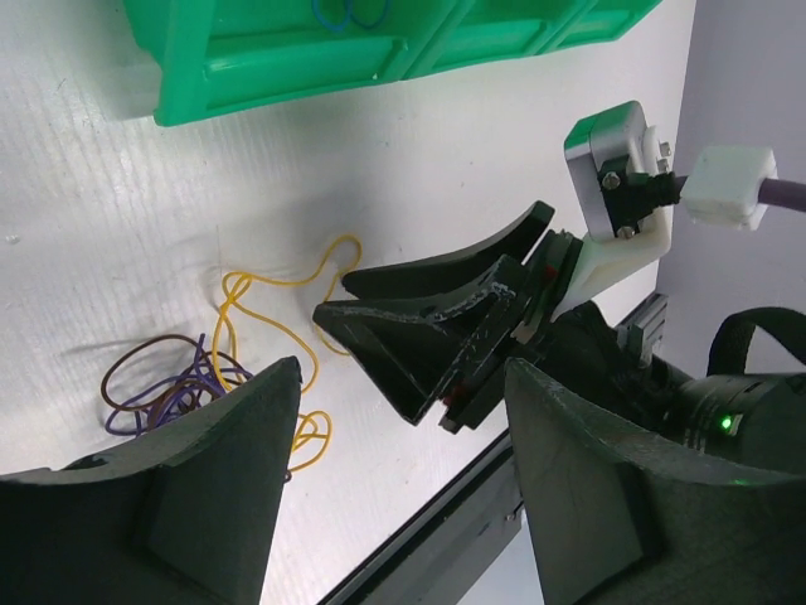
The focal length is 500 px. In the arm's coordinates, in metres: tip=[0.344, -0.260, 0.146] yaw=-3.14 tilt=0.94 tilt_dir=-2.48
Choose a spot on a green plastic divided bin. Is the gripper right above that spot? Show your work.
Green plastic divided bin: at (231, 56)
Where the gripper would land: (202, 280)
Error right in the image ≈ 0.001 m
Error up in the image ≈ 0.091 m
Image right, in the arm's axes = (cos(yaw), sin(yaw)) = (cos(-3.14), sin(-3.14)) = (-1.000, -0.002)
Image up, in the arm's axes = (-sin(yaw), cos(yaw)) = (0.002, -1.000)
Move = error right · image right + error up · image up = 0.001 · (-1.000, -0.002) + 0.091 · (0.002, -1.000) = (-0.001, -0.091) m
Target = tip + move = (0.344, -0.260) + (-0.001, -0.091) = (0.343, -0.351) m
Distance to move = √((-0.001)² + (-0.091)²) = 0.091 m
Lined up (within 0.02 m)? 0.091 ≥ 0.02, so no
